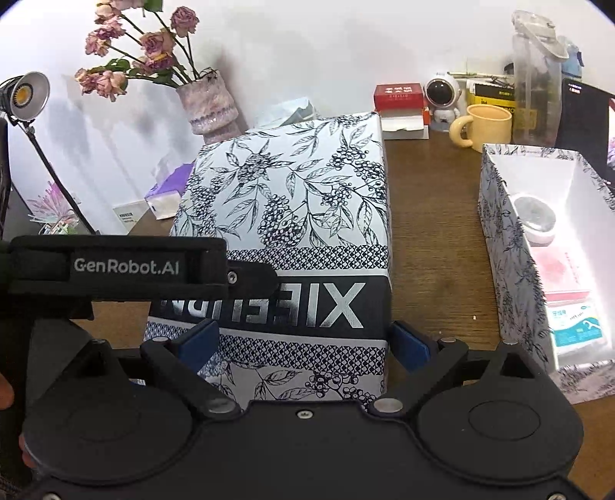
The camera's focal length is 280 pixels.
From where the picture was taken, the flower vase at 209,104 is about 0.596 meters away.
The distance from the camera to the box at 537,246 comes out to 0.256 meters.
Between the spot at pixel 375,354 and the spot at pixel 273,113, the object deeper in the scene is the spot at pixel 273,113.
A string stretched from the flower vase at 209,104 to the box at 537,246 would measure 0.701 meters.
The distance from the camera to the spot at pixel 286,99 is 0.649 meters.
The spot at pixel 293,234 appears at a camera distance of 0.160 meters.
Relative to the camera, the spot at pixel 336,234 sits at a depth of 0.144 meters.
The vector from the spot at pixel 293,234 to the spot at pixel 286,99 has a length of 0.618 meters.
